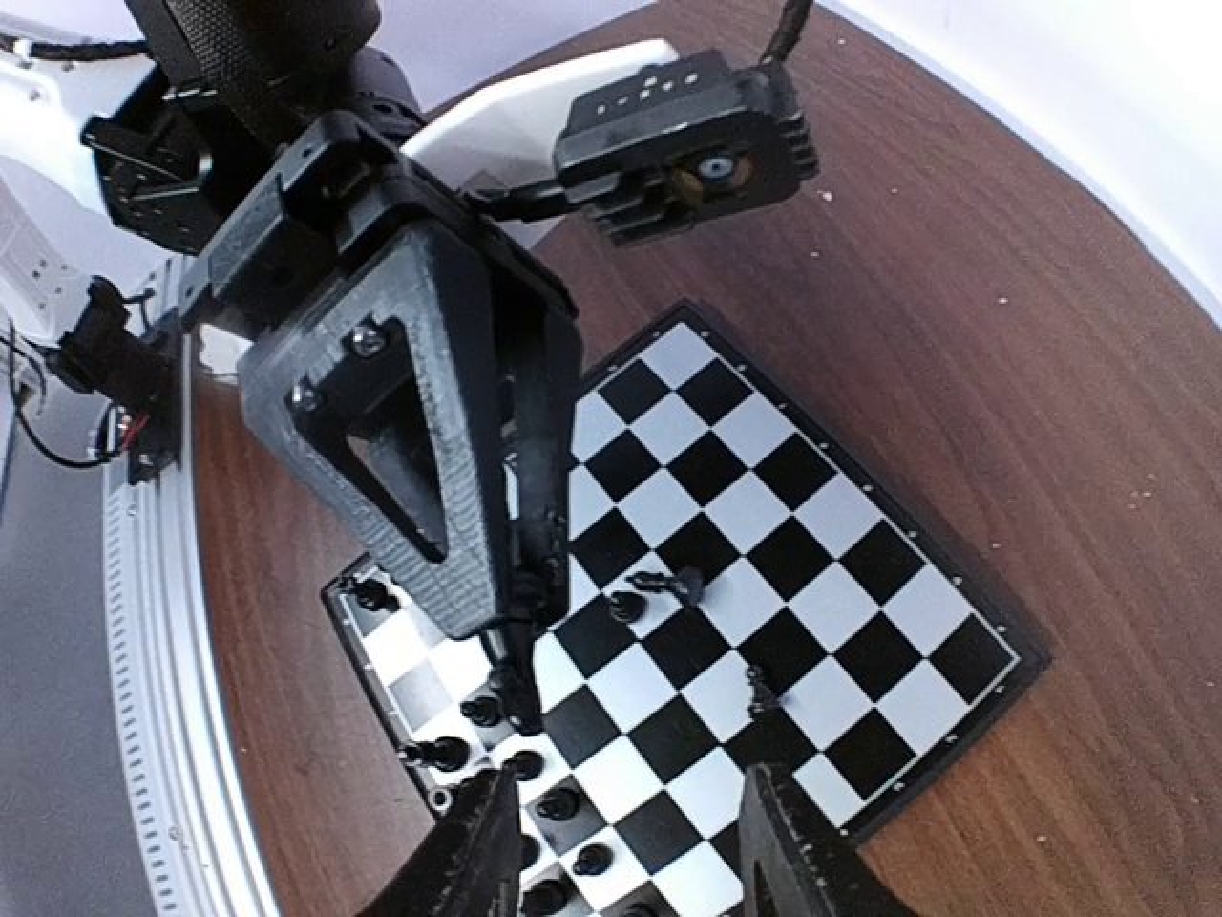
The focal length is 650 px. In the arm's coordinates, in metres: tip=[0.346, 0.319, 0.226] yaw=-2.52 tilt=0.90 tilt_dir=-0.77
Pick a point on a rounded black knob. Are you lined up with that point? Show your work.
Rounded black knob: at (592, 860)
Spot straight below the gripper: (725, 769)
Offset right in the image ≈ -0.060 m
Offset up in the image ≈ -0.043 m
Image right, in the arm's axes = (cos(yaw), sin(yaw)) = (cos(-2.52), sin(-2.52)) = (-0.813, -0.582)
Image up, in the arm's axes = (-sin(yaw), cos(yaw)) = (0.582, -0.813)
Move = offset right × image right + offset up × image up = -0.060 × (-0.813, -0.582) + (-0.043) × (0.582, -0.813) = (0.024, 0.070) m
New position = tip + move = (0.346, 0.319) + (0.024, 0.070) = (0.370, 0.389) m
Distance to move = √(0.024² + 0.070²) = 0.074 m
Lined up (within 0.02 m)? 0.074 ≥ 0.02, so no
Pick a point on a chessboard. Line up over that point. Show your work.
Chessboard: at (888, 658)
Spot straight below the gripper: (725, 769)
Offset right in the image ≈ 0.078 m
Offset up in the image ≈ 0.044 m
Image right, in the arm's axes = (cos(yaw), sin(yaw)) = (cos(-2.52), sin(-2.52)) = (-0.813, -0.582)
Image up, in the arm's axes = (-sin(yaw), cos(yaw)) = (0.582, -0.813)
Move = offset right × image right + offset up × image up = 0.078 × (-0.813, -0.582) + 0.044 × (0.582, -0.813) = (-0.038, -0.081) m
New position = tip + move = (0.346, 0.319) + (-0.038, -0.081) = (0.308, 0.238) m
Distance to move = √((-0.038)² + (-0.081)²) = 0.089 m
Lined up already (within 0.02 m)? 0.089 ≥ 0.02, so no
